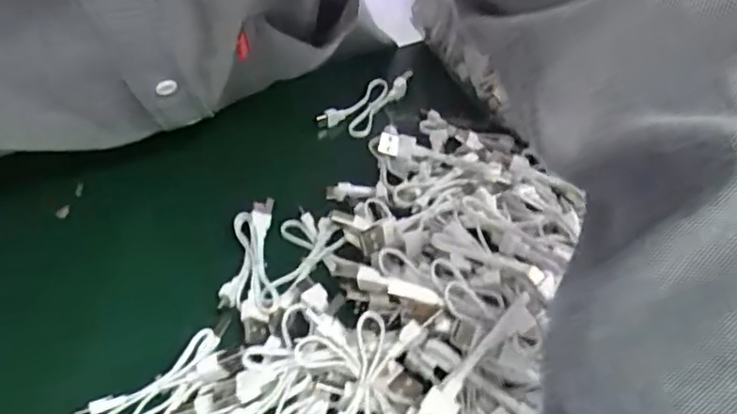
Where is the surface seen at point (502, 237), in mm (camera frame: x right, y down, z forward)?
(69, 16, 315)

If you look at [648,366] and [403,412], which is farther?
[403,412]

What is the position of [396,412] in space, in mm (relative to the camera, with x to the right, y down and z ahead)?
(12, 88, 262)

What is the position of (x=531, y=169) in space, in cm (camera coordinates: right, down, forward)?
(9.6, -2.2, 36.0)

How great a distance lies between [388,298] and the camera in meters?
0.311

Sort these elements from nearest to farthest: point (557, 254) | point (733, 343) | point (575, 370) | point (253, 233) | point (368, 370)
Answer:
point (733, 343) < point (575, 370) < point (368, 370) < point (557, 254) < point (253, 233)

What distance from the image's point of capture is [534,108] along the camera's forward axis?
17.8cm

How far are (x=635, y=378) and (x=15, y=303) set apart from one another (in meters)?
0.355

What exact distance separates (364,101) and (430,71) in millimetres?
68

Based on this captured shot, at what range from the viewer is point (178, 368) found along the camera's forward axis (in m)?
0.284

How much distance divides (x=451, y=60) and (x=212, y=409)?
0.289m

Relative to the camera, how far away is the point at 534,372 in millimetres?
264

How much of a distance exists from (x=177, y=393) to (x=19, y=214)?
0.599 feet

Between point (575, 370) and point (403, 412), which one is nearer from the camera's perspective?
point (575, 370)

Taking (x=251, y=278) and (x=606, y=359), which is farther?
(x=251, y=278)

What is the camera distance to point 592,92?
0.166 m

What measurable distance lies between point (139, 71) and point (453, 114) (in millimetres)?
228

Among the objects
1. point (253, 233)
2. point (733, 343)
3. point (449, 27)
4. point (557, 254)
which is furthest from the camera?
point (449, 27)

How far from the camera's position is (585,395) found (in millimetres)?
158

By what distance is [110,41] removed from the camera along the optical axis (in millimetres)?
277

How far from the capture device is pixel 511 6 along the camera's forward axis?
19.6 centimetres

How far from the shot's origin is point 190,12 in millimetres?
283

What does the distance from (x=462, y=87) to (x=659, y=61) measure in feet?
0.928
